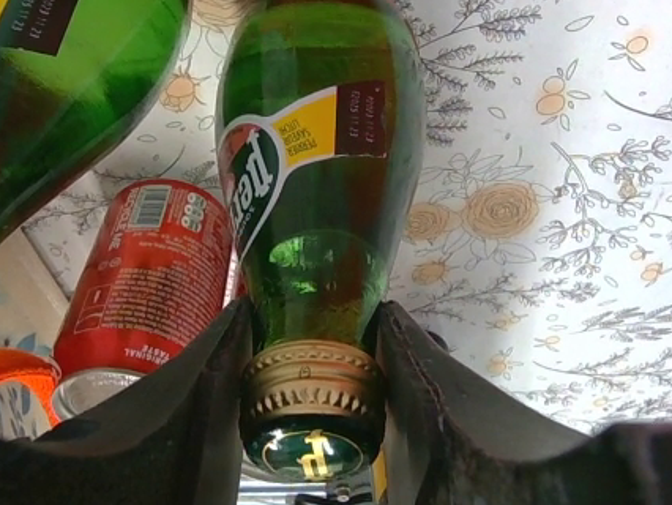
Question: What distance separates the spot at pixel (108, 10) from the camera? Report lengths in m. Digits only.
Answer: 0.15

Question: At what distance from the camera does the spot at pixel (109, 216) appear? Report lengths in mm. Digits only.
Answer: 295

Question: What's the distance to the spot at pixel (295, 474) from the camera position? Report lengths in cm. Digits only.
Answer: 12

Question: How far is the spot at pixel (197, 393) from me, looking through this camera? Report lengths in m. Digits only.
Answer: 0.09

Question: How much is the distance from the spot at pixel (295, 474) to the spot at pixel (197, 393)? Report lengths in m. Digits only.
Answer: 0.04

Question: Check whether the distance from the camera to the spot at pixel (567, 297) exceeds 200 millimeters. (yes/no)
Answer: Yes.

